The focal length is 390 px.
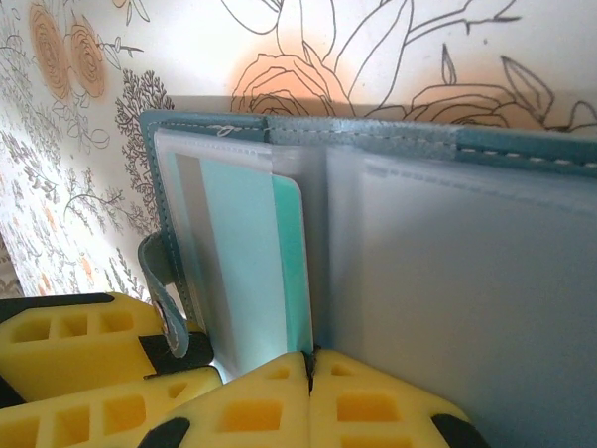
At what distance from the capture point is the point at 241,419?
0.072 meters

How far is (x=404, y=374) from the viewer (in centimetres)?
7.6

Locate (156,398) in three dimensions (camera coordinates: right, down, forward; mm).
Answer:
(-38, 47, 104)

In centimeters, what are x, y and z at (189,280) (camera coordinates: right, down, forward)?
(-3.5, 1.8, 12.7)

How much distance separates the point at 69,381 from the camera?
0.114 metres

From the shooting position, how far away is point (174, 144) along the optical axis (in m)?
0.103

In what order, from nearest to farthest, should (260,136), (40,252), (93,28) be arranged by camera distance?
(260,136), (93,28), (40,252)

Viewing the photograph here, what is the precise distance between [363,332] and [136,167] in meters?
0.110

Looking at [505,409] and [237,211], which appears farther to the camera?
[237,211]

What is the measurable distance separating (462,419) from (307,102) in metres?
0.065

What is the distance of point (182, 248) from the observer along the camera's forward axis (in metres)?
0.122

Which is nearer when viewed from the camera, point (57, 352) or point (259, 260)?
point (259, 260)

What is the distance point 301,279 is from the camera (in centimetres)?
8.3

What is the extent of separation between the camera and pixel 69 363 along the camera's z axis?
0.114 m

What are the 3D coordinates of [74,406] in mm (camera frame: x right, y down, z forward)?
(-57, 46, 98)

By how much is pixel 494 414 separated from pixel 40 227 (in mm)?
343

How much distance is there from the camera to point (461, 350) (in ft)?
0.212

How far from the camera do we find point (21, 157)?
0.274m

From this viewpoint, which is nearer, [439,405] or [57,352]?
[439,405]

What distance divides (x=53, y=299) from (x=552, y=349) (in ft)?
0.469

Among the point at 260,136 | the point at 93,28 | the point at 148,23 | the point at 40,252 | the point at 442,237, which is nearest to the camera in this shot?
the point at 442,237

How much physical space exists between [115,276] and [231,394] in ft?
0.545

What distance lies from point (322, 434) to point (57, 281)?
35.0 centimetres
